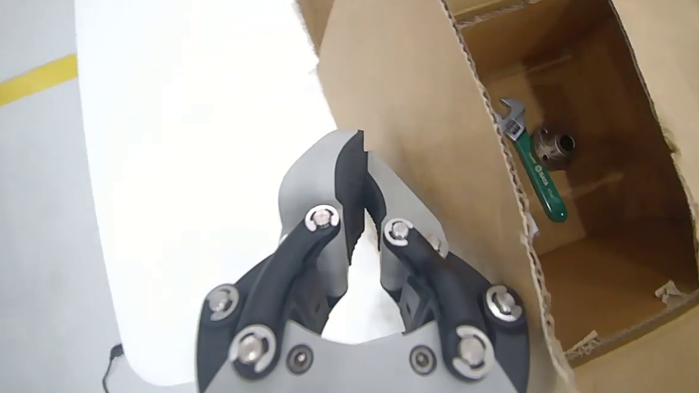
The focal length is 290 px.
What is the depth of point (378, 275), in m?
0.33
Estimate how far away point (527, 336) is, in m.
0.07
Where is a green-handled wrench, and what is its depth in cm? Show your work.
Position in the image: (535, 172)
Edge pixels: (504, 98), (556, 222)
Size in the image = √((556 − 504)² + (222 − 98)²) = 134 px
Actual size ≈ 15.4 cm
Depth = focal length × actual size / size in the image = 290 × 15.4 / 134 = 33.3 cm
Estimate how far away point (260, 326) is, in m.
0.06
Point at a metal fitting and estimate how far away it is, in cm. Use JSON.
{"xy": [552, 144], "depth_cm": 31.1}
